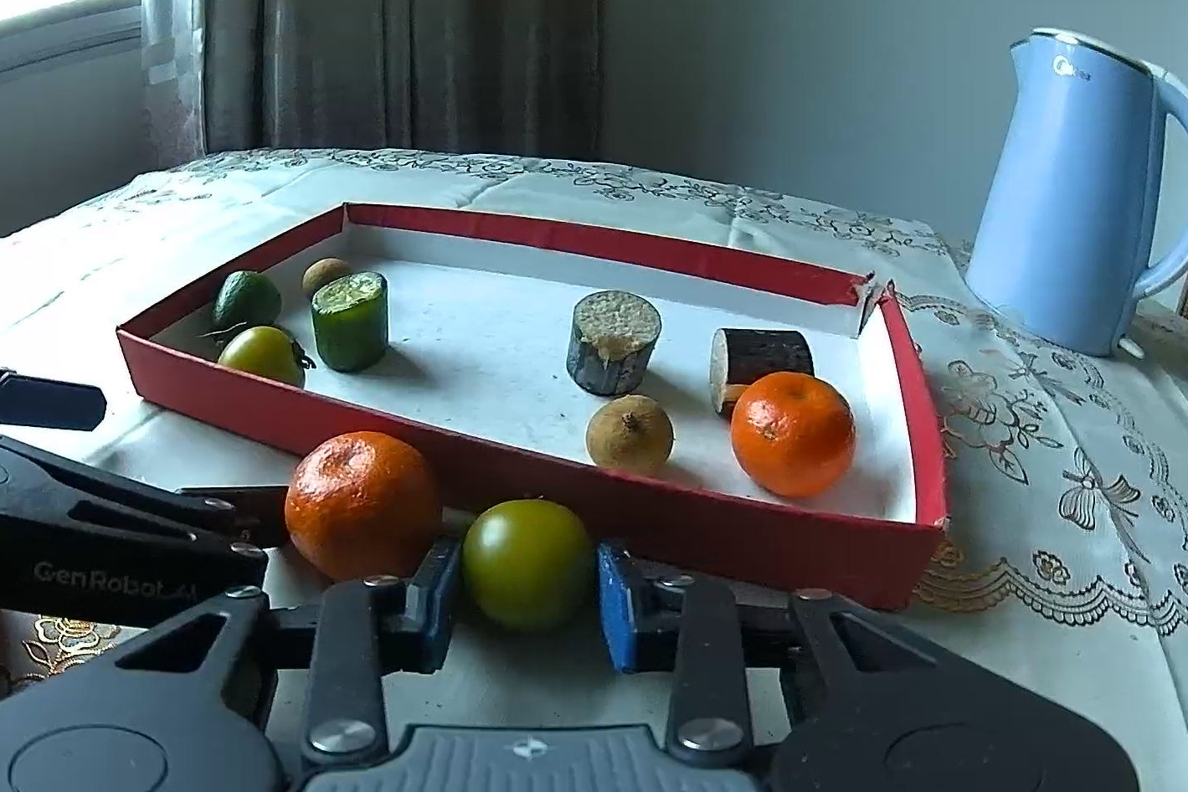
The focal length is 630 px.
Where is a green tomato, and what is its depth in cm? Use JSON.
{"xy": [527, 563], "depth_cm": 12.7}
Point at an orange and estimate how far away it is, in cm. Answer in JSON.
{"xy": [794, 433], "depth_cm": 18.7}
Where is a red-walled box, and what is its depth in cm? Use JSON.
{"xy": [710, 522], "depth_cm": 15.8}
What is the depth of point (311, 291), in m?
0.306
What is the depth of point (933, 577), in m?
0.171
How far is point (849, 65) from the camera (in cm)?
89.4
